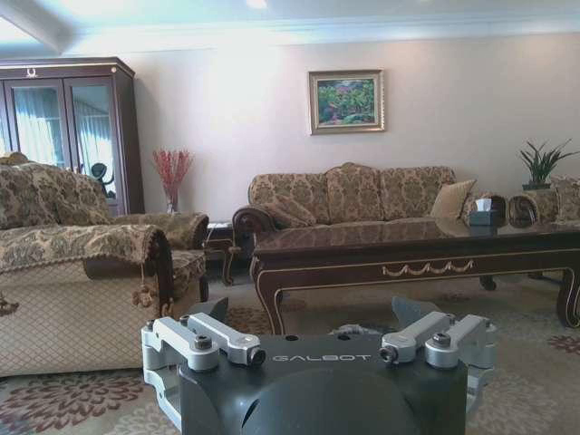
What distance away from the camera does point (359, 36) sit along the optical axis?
144.12 inches

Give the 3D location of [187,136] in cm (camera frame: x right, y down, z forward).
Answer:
(-107.6, -89.0, 367.1)

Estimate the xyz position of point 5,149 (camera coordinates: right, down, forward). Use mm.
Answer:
(-2533, -646, 3136)

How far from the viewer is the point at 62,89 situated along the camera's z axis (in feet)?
10.400

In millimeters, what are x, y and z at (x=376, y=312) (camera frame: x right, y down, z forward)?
(523, 551, 2194)

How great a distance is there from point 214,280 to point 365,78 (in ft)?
8.318

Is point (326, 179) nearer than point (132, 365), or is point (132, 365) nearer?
point (132, 365)

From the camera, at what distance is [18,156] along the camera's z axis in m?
1.837

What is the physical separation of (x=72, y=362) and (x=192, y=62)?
306.8 centimetres

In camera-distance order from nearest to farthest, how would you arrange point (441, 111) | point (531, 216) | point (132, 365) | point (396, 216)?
1. point (132, 365)
2. point (531, 216)
3. point (396, 216)
4. point (441, 111)

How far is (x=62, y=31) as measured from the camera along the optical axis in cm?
350.4

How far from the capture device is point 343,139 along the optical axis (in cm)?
374.8

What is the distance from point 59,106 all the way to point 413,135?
3.445 meters

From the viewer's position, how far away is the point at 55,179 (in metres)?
1.853

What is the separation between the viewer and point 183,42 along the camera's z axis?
3585 mm

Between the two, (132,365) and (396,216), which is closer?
(132,365)

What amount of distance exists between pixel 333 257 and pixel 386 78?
2.742 meters

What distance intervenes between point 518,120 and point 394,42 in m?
1.576

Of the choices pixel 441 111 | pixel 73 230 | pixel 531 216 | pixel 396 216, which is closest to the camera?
pixel 73 230

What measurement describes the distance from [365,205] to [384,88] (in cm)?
128.7

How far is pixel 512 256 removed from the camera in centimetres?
174.1

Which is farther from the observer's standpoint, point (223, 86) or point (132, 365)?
point (223, 86)

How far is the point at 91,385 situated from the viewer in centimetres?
149.0
